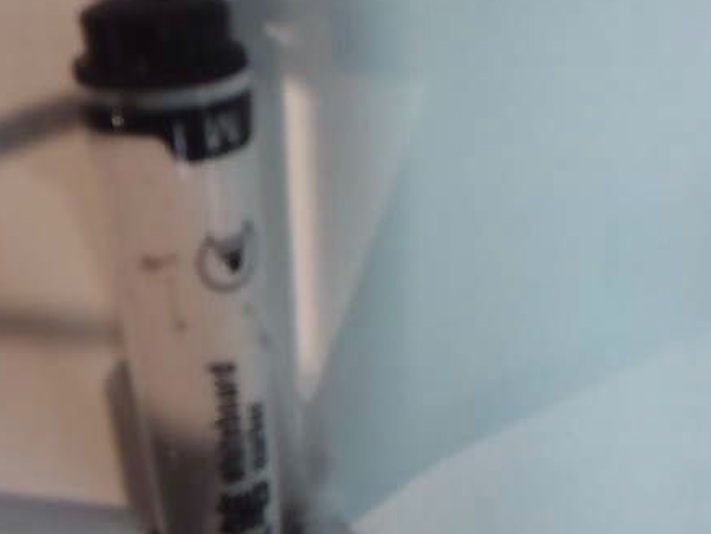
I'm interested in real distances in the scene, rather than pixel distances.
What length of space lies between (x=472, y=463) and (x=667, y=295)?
0.108ft

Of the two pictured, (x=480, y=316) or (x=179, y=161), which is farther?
(x=480, y=316)

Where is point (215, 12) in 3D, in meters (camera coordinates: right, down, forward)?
(-0.013, -0.023, 0.066)

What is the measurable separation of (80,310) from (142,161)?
3.4 cm

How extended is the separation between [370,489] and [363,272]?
0.035m

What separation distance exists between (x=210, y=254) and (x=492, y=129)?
30mm

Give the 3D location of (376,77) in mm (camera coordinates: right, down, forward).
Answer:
(2, -19, 73)

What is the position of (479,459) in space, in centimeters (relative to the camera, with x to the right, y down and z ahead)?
(1.6, 2.5, 9.8)

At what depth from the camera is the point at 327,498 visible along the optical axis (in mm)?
104

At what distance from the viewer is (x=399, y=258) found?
83 mm

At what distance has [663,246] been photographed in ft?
0.260

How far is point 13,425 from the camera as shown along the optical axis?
0.102 m

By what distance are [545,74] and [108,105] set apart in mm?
40

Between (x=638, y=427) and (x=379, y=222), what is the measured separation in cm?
4.1

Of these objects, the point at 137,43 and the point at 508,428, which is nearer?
the point at 137,43

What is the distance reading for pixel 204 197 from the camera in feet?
0.221

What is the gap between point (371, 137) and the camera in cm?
7.6

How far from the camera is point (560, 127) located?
2.89 inches

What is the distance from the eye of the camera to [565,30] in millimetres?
69

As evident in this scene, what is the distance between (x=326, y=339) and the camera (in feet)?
0.296

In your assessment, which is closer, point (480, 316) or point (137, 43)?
point (137, 43)
